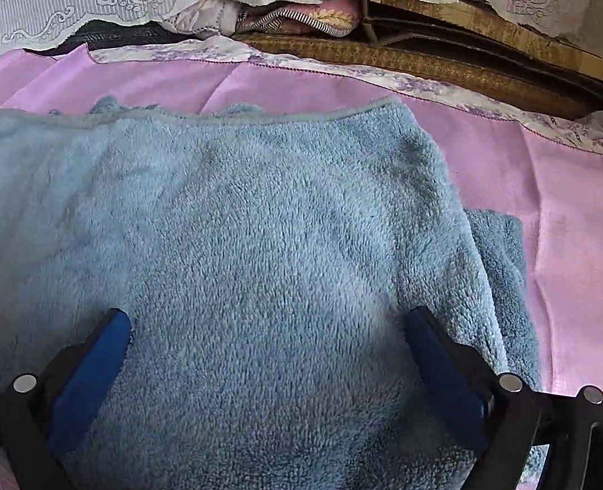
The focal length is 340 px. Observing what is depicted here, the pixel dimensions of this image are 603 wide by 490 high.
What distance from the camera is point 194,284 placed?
114mm

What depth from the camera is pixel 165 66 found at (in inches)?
11.42

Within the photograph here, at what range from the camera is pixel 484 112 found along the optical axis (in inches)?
10.48

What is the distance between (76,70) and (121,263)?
1.121ft

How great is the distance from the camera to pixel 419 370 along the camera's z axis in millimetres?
101

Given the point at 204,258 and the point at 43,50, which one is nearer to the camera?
the point at 204,258

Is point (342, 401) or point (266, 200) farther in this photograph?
point (266, 200)

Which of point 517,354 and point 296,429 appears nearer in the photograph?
point 296,429

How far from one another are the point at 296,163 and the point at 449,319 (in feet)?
0.297

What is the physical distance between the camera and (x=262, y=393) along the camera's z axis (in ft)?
0.309

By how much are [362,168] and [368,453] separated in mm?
116

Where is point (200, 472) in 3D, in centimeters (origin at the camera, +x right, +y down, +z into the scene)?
(-2.6, 6.4, 7.7)

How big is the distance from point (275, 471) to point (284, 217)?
89mm

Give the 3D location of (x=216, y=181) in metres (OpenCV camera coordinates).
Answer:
(-0.036, -0.027, 0.141)

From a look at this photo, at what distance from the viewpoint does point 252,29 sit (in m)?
0.424

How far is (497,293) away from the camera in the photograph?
0.129 m

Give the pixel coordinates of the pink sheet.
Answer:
(601, 238)

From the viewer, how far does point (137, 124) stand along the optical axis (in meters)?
0.163
